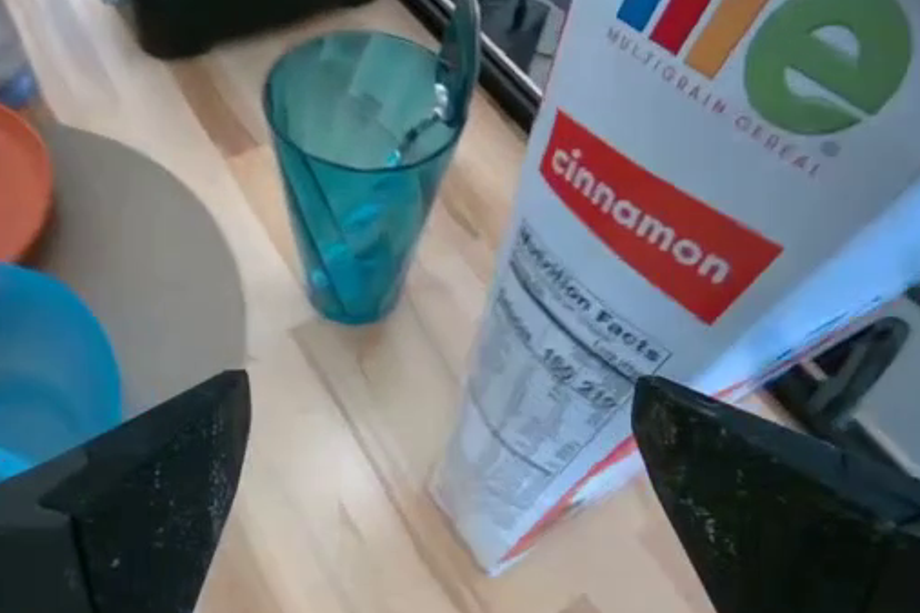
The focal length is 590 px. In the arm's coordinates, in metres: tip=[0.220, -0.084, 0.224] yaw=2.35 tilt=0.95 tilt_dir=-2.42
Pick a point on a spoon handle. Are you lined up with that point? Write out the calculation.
Spoon handle: at (457, 42)
Spot straight below the gripper: (380, 585)
Error right in the picture: about 0.019 m
Error up in the picture: about 0.174 m
Picture right, in the arm's axes = (cos(yaw), sin(yaw)) = (cos(2.35), sin(2.35)) = (-0.703, 0.711)
Picture up, in the arm's axes = (-sin(yaw), cos(yaw)) = (-0.711, -0.703)
Move = error right * picture right + error up * picture up = 0.019 * (-0.703, 0.711) + 0.174 * (-0.711, -0.703) = (-0.137, -0.109) m
Goal = tip + move = (0.220, -0.084) + (-0.137, -0.109) = (0.083, -0.193) m
Distance to move = sqrt((-0.137)^2 + (-0.109)^2) = 0.175 m
Lined up (within 0.02 m)? 0.175 >= 0.02, so no
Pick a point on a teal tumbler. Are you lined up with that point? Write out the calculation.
Teal tumbler: at (357, 170)
Spot straight below the gripper: (380, 585)
Error right in the picture: about -0.020 m
Error up in the picture: about 0.132 m
Picture right, in the arm's axes = (cos(yaw), sin(yaw)) = (cos(2.35), sin(2.35)) = (-0.703, 0.711)
Picture up, in the arm's axes = (-sin(yaw), cos(yaw)) = (-0.711, -0.703)
Move = error right * picture right + error up * picture up = -0.020 * (-0.703, 0.711) + 0.132 * (-0.711, -0.703) = (-0.080, -0.107) m
Goal = tip + move = (0.220, -0.084) + (-0.080, -0.107) = (0.140, -0.191) m
Distance to move = sqrt((-0.080)^2 + (-0.107)^2) = 0.134 m
Lined up (within 0.02 m)? 0.134 >= 0.02, so no
